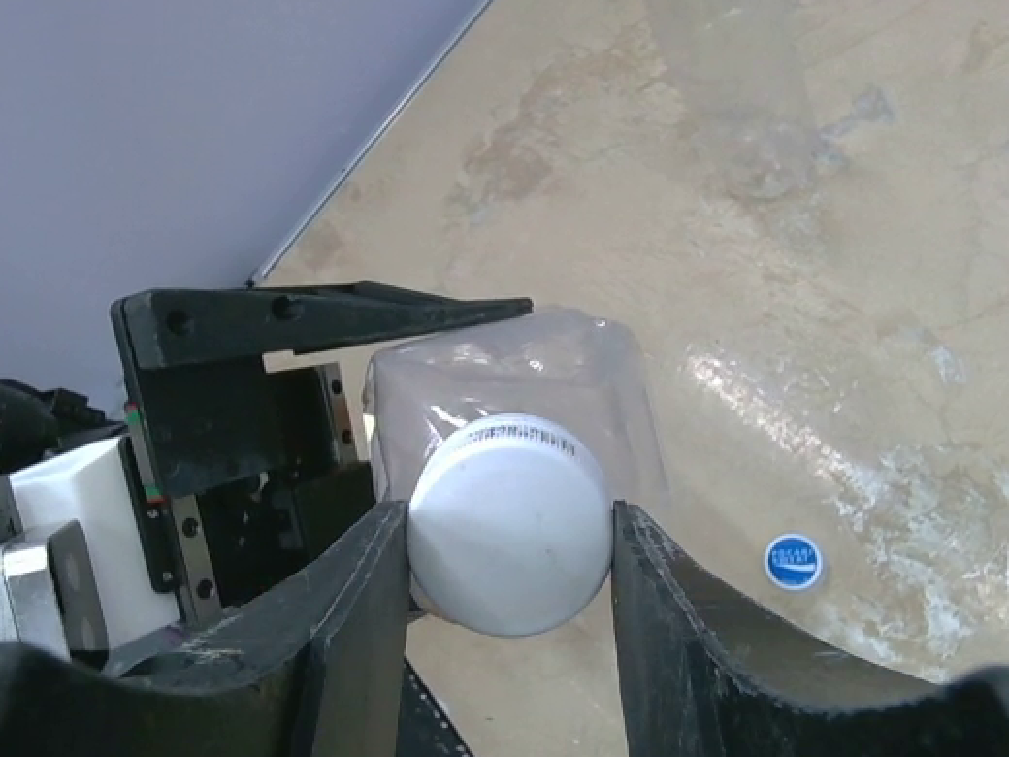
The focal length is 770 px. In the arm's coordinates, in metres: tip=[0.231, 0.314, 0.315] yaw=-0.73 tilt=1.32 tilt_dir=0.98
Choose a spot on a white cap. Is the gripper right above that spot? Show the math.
White cap: at (511, 505)
Going straight down, the gripper lands at: (512, 520)
Gap right in the picture ~ 0.005 m
Gap up in the picture ~ -0.001 m
Picture right, in the arm's axes = (cos(yaw), sin(yaw)) = (cos(-0.73), sin(-0.73)) = (0.745, -0.667)
Picture up, in the arm's axes = (-sin(yaw), cos(yaw)) = (0.667, 0.745)
Move = gap right * picture right + gap up * picture up = 0.005 * (0.745, -0.667) + (-0.001) * (0.667, 0.745) = (0.003, -0.004) m
New position = tip + move = (0.231, 0.314) + (0.003, -0.004) = (0.234, 0.310) m
Distance to move = sqrt(0.003**2 + (-0.004)**2) = 0.005 m
Lined up (within 0.02 m)? 0.005 < 0.02, so yes
